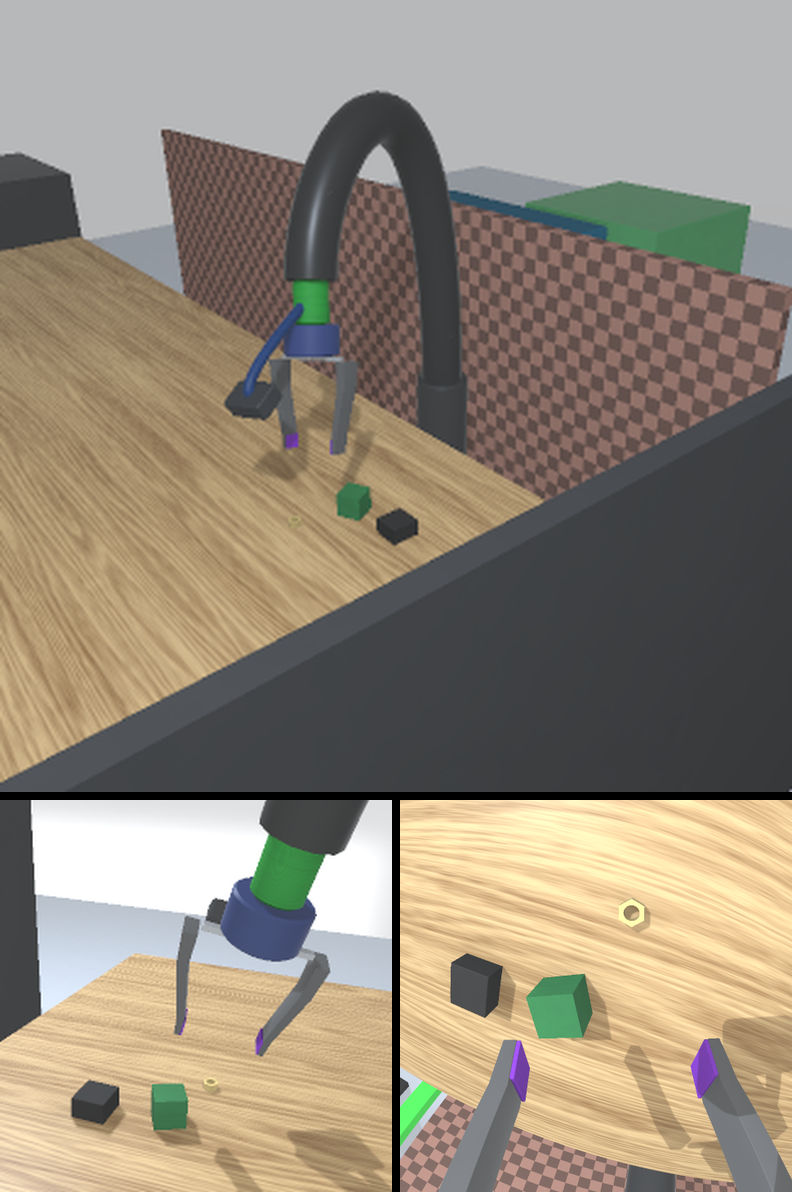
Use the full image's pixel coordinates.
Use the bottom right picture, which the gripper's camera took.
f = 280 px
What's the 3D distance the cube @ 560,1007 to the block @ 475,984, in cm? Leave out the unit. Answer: 7.4
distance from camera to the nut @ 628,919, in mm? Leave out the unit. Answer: 172
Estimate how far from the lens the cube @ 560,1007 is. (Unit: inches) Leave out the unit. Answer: 7.1
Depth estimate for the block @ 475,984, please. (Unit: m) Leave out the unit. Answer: 0.198
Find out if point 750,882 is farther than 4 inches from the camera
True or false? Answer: true
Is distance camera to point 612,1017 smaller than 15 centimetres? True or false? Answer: false
